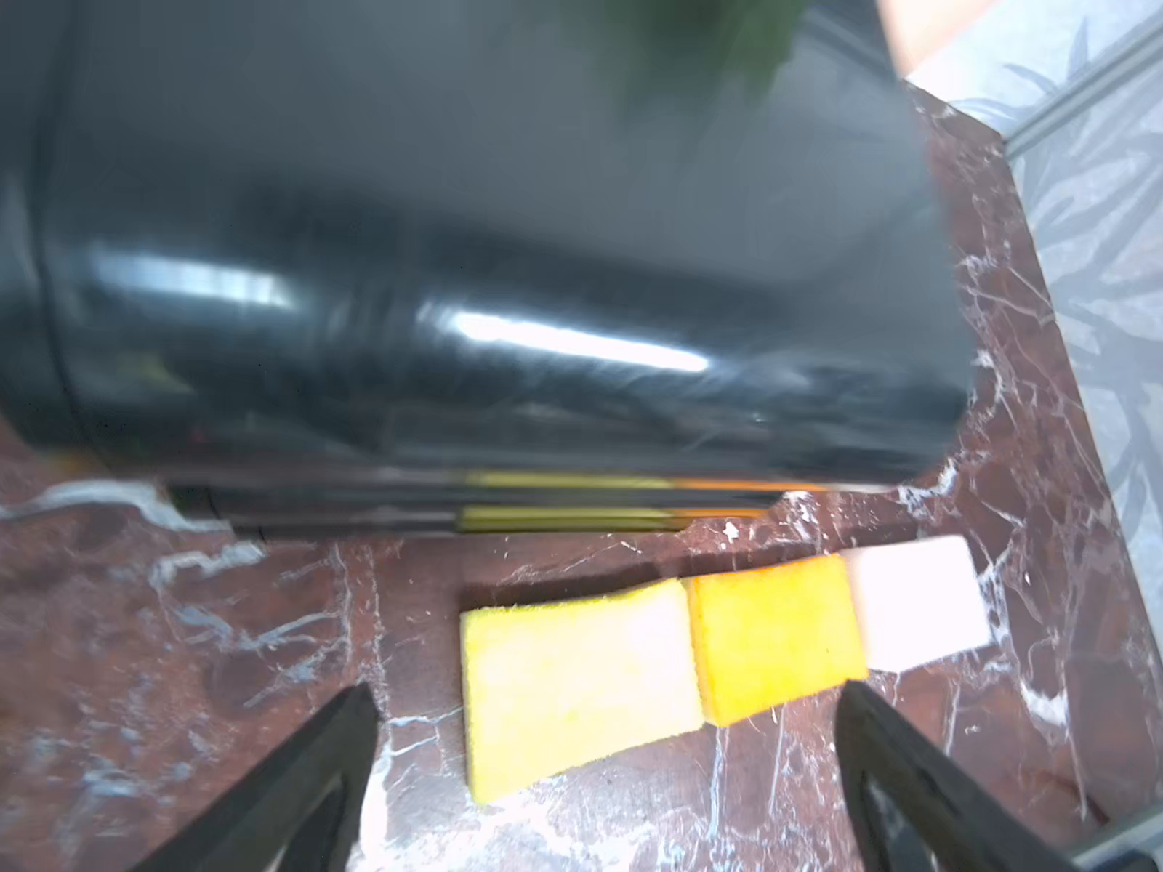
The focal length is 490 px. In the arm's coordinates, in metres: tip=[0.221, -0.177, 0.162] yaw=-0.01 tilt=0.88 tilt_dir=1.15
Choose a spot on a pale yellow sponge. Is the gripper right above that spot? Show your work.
Pale yellow sponge: pixel (578, 670)
Spot straight below the gripper: (466, 651)
Gap right in the image ≈ 0.052 m
Gap up in the image ≈ -0.008 m
Image right, in the arm's axes = (cos(yaw), sin(yaw)) = (cos(-0.01), sin(-0.01)) = (1.000, -0.010)
Image up, in the arm's axes = (-sin(yaw), cos(yaw)) = (0.010, 1.000)
Move = gap right * image right + gap up * image up = 0.052 * (1.000, -0.010) + (-0.008) * (0.010, 1.000) = (0.052, -0.009) m
Goal = tip + move = (0.221, -0.177) + (0.052, -0.009) = (0.273, -0.186) m
Length of the move = sqrt(0.052^2 + (-0.009)^2) = 0.053 m
Lined up (within 0.02 m)? 0.053 >= 0.02, so no
